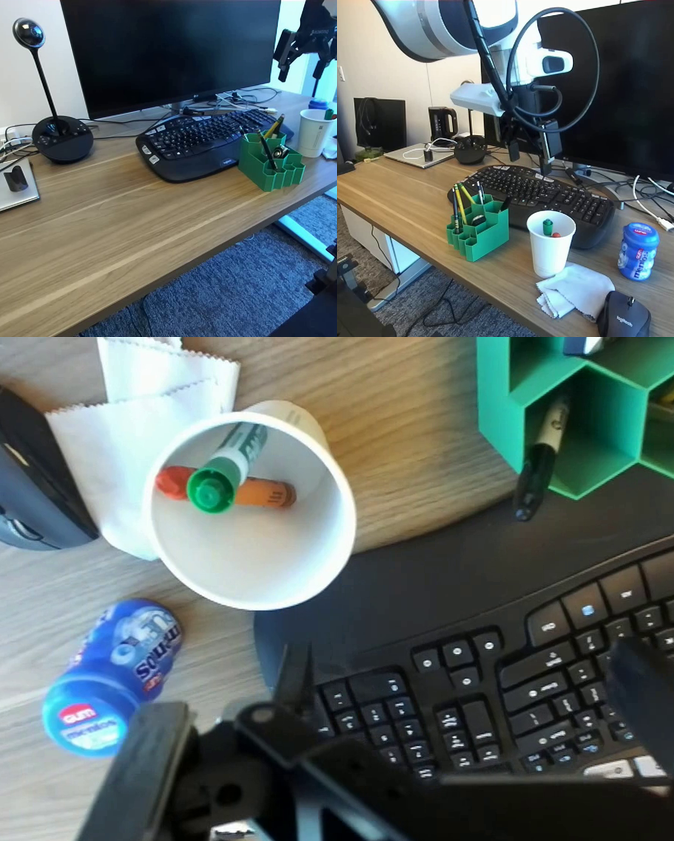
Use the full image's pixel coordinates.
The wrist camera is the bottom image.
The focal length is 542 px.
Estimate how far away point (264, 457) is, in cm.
31.8
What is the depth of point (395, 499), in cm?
34.1
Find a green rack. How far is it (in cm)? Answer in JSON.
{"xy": [602, 442], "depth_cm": 26.8}
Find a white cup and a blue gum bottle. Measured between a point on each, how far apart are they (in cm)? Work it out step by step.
White cup: pixel (276, 552), depth ≈ 28.6 cm
Blue gum bottle: pixel (114, 672), depth ≈ 30.6 cm
Difference across the image ≈ 11.6 cm
Depth difference = 30.6 - 28.6 = 2.0 cm
Distance = √(difference across the image² + depth difference²) = √(11.6² + 2.0²) = 11.8 cm
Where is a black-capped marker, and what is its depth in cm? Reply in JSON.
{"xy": [542, 458], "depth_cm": 23.5}
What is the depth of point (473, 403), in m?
0.312
